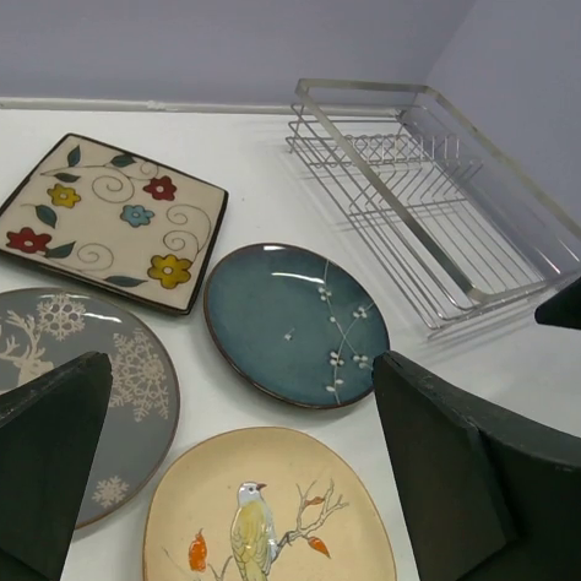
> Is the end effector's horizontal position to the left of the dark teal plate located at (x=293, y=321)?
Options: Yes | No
Yes
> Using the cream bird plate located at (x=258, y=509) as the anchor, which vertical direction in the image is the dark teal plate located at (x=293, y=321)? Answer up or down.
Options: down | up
up
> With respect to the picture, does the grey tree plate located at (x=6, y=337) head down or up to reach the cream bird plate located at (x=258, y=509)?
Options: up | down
down
